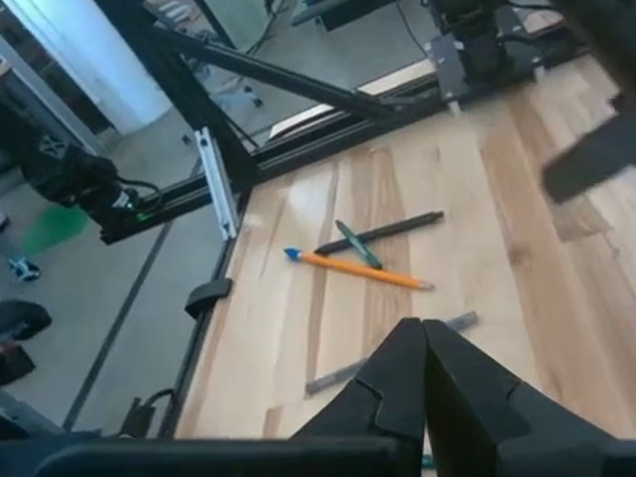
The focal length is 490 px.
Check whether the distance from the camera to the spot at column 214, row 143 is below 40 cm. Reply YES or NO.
NO.
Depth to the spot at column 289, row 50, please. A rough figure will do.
~397 cm.
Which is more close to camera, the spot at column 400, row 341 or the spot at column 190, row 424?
The spot at column 400, row 341.
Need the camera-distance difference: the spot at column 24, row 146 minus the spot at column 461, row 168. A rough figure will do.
~19 cm.
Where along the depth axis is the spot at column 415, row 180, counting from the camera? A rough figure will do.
~54 cm.
